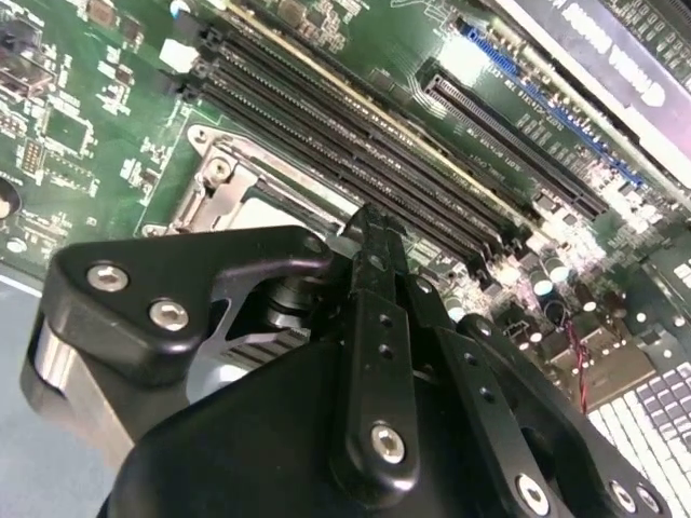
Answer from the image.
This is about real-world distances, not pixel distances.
Operator: Measure the straight-line distance from the spot at pixel (533, 476) to the spot at pixel (139, 273).
Robot: 73 mm
Operator: Give me the range from the camera to the spot at pixel (610, 261).
Robot: 193 mm
Operator: If you stretched a string from the spot at pixel (492, 53) straight to the spot at pixel (382, 433), how long would it be?
Robot: 127 mm
Operator: depth check: the spot at pixel (382, 433) beyond the spot at pixel (492, 53)? (yes/no)
Robot: no
Operator: How do the spot at pixel (220, 319) and the spot at pixel (522, 462) compare, which is closer to the camera?
Robot: the spot at pixel (522, 462)
Operator: Where along the depth axis is the spot at pixel (533, 476), counting from the camera?
Robot: 68 mm
